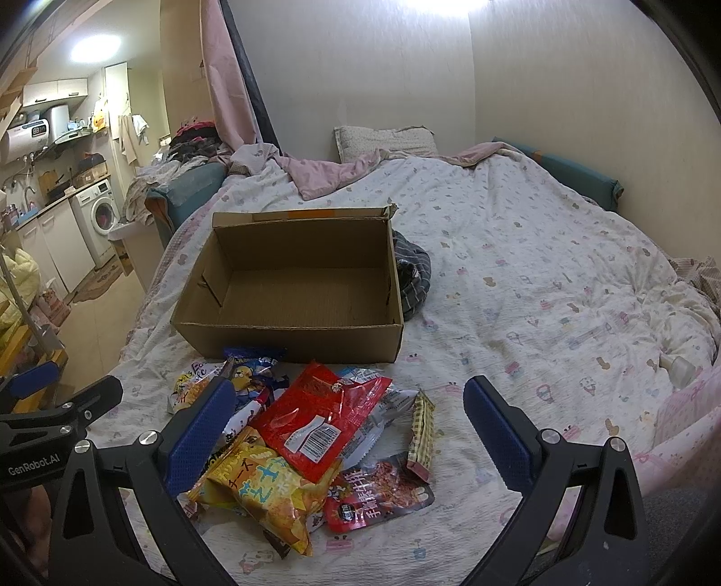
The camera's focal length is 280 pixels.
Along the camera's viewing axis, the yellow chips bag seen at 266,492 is 150 mm out.
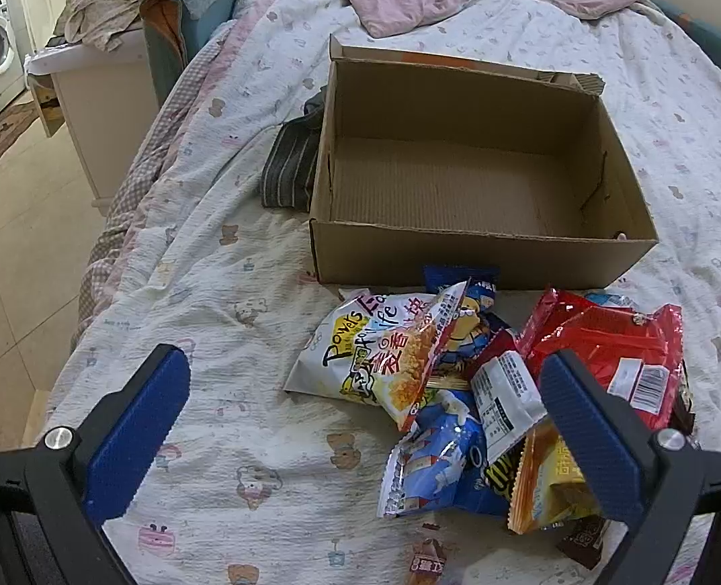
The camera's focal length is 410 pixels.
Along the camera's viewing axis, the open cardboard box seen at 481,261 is 298 mm out.
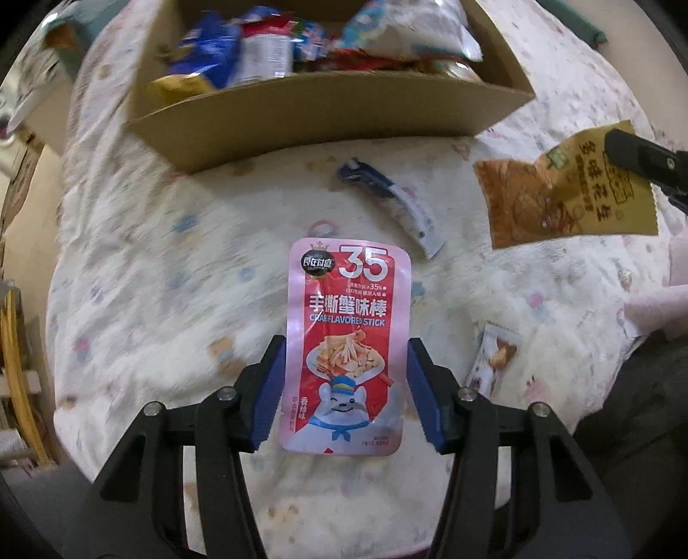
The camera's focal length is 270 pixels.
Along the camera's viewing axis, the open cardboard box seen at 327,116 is 157 mm out.
